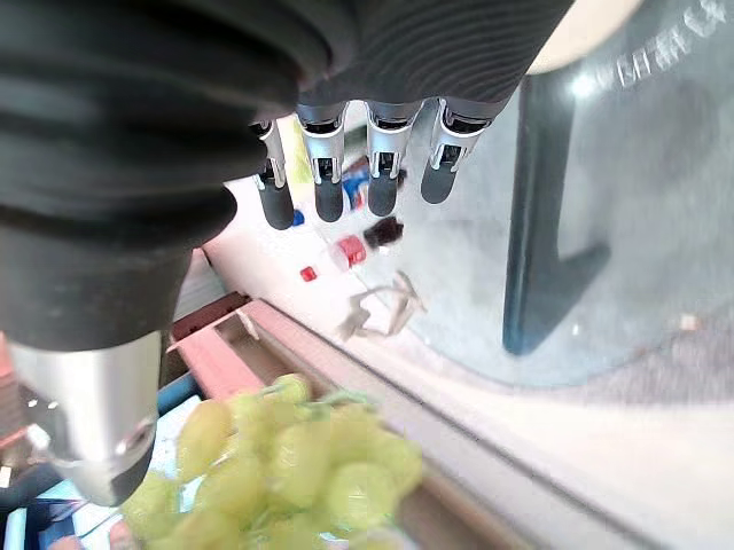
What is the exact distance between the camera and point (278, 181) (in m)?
0.147

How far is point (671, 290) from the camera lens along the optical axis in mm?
412

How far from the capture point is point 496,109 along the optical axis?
0.108 metres

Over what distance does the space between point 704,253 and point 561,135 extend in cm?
19.2

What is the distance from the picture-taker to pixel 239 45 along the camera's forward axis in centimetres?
4.8

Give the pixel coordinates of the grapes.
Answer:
(288, 460)

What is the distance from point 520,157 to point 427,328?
1.386 feet

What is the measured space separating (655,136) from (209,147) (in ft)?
1.507

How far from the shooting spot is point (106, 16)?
0.123ft

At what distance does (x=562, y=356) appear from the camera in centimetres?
57.9

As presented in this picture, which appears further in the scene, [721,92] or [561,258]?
[561,258]

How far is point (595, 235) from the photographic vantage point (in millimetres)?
446

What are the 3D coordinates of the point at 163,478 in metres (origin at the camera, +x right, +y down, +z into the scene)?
(-0.062, 0.061, 0.120)

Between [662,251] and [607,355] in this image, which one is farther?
[607,355]

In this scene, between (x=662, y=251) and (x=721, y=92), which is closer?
(x=721, y=92)

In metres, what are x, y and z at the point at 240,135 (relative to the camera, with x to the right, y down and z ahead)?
(-0.018, -0.026, 0.059)

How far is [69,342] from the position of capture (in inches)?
2.01

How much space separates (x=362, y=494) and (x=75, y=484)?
0.075m
